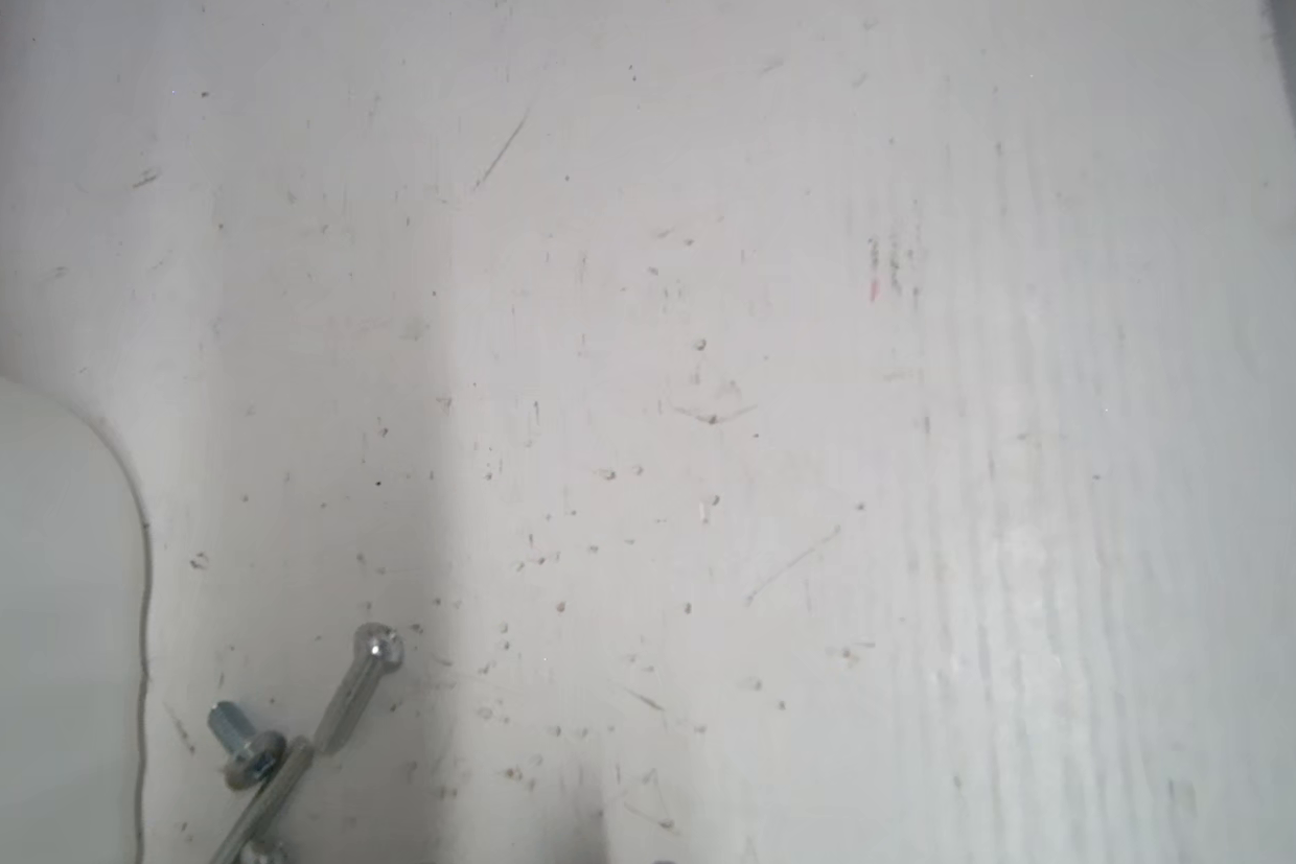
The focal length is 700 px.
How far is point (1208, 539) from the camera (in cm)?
11.3
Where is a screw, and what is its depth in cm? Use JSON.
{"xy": [254, 746], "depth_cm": 13.4}
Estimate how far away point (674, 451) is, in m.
0.133
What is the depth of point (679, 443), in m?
0.133
